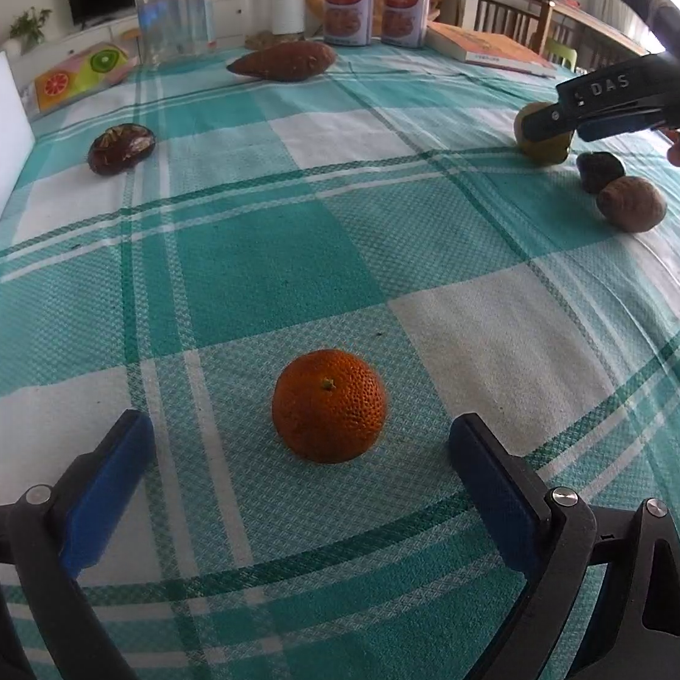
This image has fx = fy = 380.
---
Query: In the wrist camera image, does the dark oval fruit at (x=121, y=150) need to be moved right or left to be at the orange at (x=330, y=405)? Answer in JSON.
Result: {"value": "right"}
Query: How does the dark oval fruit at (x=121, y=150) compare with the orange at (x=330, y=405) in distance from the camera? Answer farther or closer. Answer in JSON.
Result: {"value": "farther"}
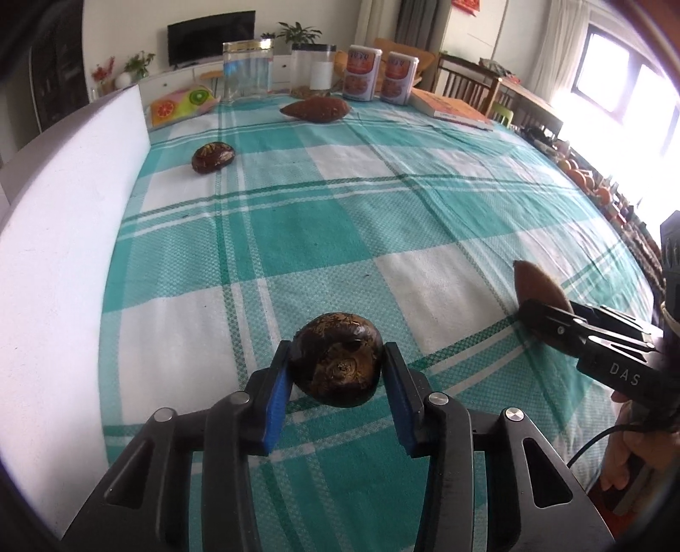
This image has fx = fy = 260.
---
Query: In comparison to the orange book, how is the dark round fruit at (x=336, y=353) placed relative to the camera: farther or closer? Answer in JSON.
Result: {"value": "closer"}
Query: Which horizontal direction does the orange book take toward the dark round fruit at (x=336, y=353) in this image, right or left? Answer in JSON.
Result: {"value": "left"}
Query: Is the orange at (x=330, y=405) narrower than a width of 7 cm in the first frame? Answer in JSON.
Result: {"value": true}
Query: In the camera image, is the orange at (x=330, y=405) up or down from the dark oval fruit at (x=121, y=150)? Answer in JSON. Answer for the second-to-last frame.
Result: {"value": "down"}
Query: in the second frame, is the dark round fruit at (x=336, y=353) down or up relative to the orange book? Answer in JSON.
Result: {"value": "down"}
